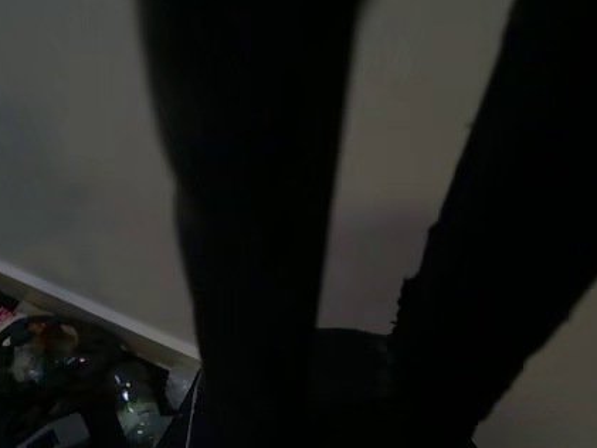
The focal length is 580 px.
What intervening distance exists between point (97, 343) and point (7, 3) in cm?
51.0

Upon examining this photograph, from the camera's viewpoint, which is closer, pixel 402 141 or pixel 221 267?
pixel 221 267

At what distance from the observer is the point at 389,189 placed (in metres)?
0.33

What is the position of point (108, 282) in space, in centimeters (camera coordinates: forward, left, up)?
(65.1, 22.5, -7.0)

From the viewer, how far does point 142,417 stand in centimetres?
69.3

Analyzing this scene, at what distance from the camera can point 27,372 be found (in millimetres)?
729

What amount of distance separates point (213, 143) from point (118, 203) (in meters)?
0.45

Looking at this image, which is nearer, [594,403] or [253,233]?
[253,233]

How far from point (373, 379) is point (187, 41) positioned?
0.05 meters

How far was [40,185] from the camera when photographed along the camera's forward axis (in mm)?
521

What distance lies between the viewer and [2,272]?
0.79 meters

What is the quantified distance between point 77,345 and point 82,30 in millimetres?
524

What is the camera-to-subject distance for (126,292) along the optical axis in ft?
2.12

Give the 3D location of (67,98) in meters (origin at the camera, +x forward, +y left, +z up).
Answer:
(0.400, 0.166, 0.090)

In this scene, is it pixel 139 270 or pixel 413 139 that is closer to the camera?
pixel 413 139

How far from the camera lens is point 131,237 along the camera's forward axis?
52.5cm

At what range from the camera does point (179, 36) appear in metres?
0.08

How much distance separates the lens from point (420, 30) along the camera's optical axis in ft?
0.83

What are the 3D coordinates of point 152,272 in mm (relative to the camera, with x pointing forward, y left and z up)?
(566, 149, -50)

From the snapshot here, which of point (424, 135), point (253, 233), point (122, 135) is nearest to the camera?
point (253, 233)

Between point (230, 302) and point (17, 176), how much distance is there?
534 millimetres

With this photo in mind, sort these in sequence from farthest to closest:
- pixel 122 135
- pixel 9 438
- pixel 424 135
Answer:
pixel 9 438
pixel 122 135
pixel 424 135

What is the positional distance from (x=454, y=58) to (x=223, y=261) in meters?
0.22
